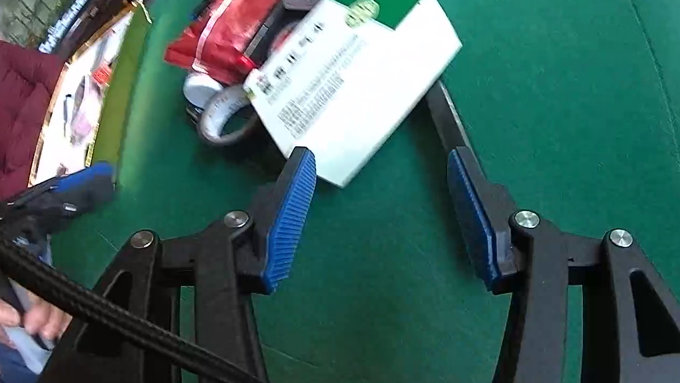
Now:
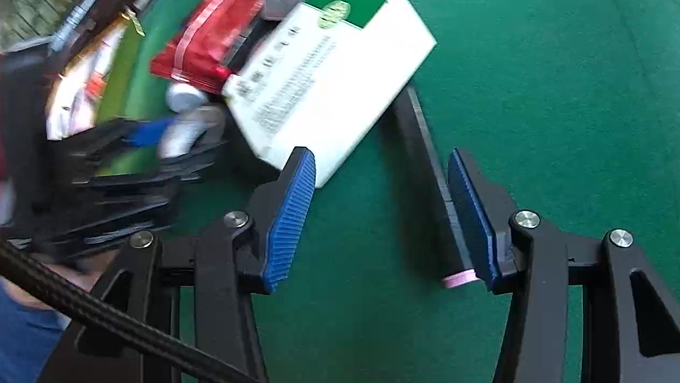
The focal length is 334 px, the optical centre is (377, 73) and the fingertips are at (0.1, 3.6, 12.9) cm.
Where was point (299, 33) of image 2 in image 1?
[325, 30]
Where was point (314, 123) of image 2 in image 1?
[342, 123]
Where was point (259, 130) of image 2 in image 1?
[284, 129]
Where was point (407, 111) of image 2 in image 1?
[440, 109]
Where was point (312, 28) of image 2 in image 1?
[339, 25]
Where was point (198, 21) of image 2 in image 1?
[219, 9]
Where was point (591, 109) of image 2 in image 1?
[610, 108]
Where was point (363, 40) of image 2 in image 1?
[393, 40]
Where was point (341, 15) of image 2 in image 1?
[370, 14]
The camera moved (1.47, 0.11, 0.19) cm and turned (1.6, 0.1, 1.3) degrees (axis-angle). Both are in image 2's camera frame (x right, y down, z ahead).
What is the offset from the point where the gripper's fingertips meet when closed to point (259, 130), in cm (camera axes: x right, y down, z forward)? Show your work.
Same point in image 1: (284, 129)
Lens distortion: too large to triangulate
Estimated depth ~ 14.5 cm
Right of the camera ~ -5.4 cm
Down from the camera ~ 2.6 cm
Offset = (right, down, depth) - fingertips = (-5.4, 2.6, 14.5) - (0.1, 3.6, 12.9) = (-5.5, -1.0, 1.6) cm
Is that point where the fingertips would close? no
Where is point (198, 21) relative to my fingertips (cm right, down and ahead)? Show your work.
Same point in image 1: (219, 9)
Lens distortion: too large to triangulate
Estimated depth ~ 24.5 cm
Right of the camera ~ -14.8 cm
Down from the camera ~ -4.3 cm
Offset = (right, down, depth) - fingertips = (-14.8, -4.3, 24.5) - (0.1, 3.6, 12.9) = (-14.9, -7.9, 11.6) cm
Is that point where the fingertips would close? no
